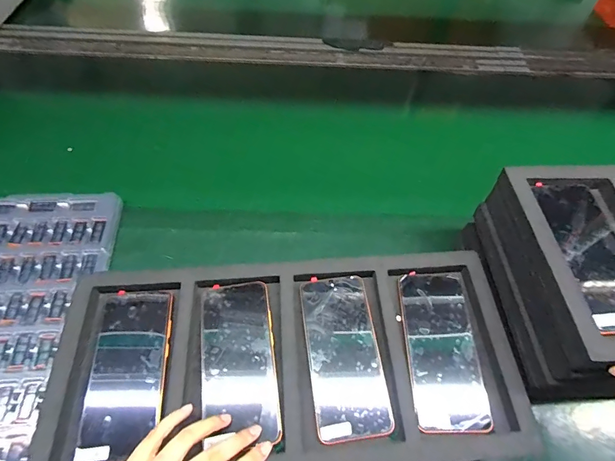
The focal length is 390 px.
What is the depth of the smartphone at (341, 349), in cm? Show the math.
Edge pixels: (335, 276), (357, 439)
Real span across the line of sight ~ 18.2 cm
Span in pixels = sqrt((357 - 335)**2 + (439 - 276)**2) = 164 px
Distance from the camera = focal length * real span / span in pixels = 390 * 18.2 / 164 = 43.3 cm
